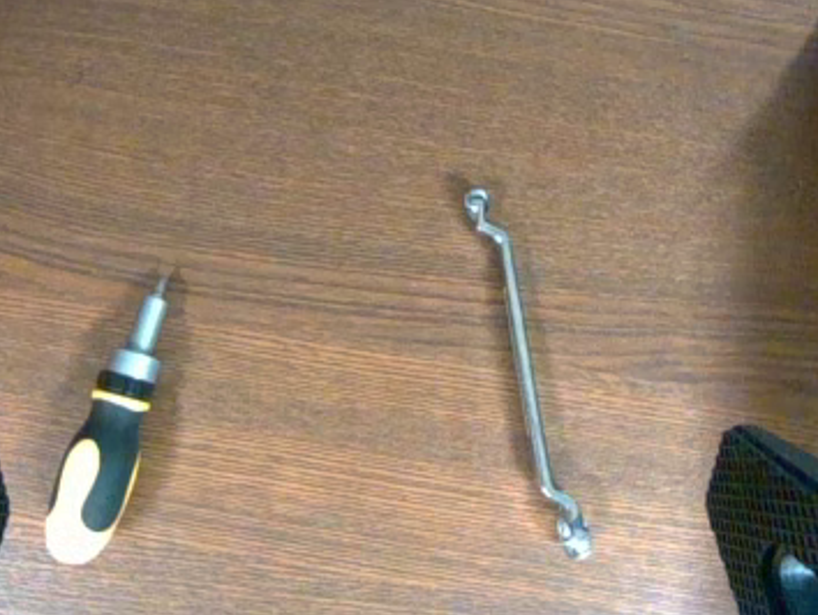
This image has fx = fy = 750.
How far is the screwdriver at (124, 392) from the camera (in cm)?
30.1
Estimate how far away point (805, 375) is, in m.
0.345
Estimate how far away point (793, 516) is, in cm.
7.8
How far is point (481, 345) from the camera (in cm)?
34.3
